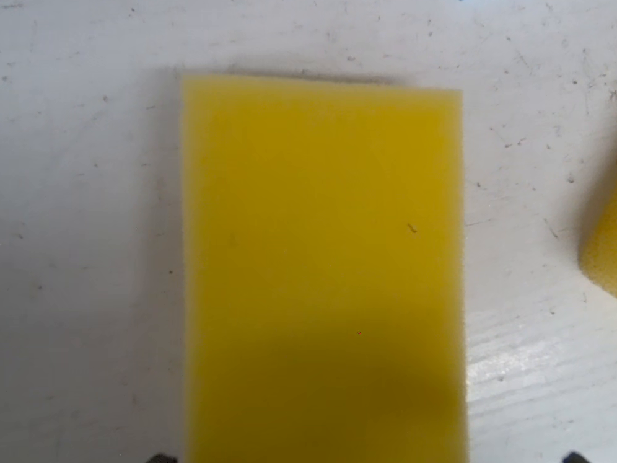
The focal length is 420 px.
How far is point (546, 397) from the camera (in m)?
0.142
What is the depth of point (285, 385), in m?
0.102
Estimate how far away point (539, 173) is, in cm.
14.3
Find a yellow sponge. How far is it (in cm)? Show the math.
Location: (323, 170)
Endpoints: (186, 294), (461, 291)
Span in the image = sqrt((461 - 186)^2 + (294 - 291)^2) = 275 px
Real span: about 7.0 cm
Depth = focal length * real span / span in the image = 420 * 7.0 / 275 = 10.7 cm
